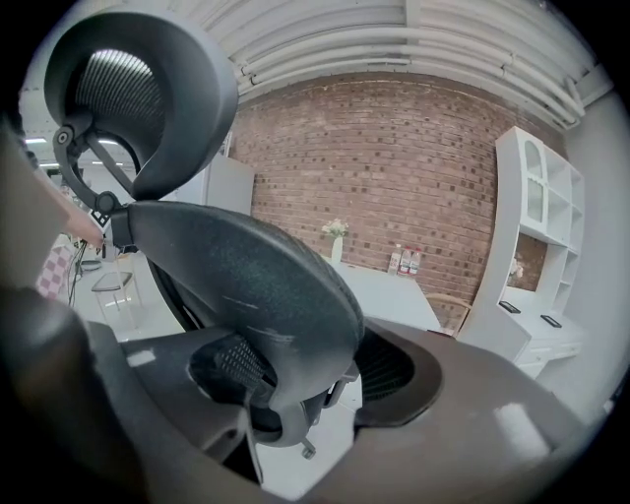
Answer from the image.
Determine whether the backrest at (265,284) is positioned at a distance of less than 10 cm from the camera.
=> Yes.
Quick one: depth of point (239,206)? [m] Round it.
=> About 1.32 m.
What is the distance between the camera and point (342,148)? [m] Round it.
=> About 1.09 m.
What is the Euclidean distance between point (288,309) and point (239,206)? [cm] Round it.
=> About 149 cm.
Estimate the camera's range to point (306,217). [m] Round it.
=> About 1.29 m.
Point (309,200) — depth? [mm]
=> About 1261 mm.
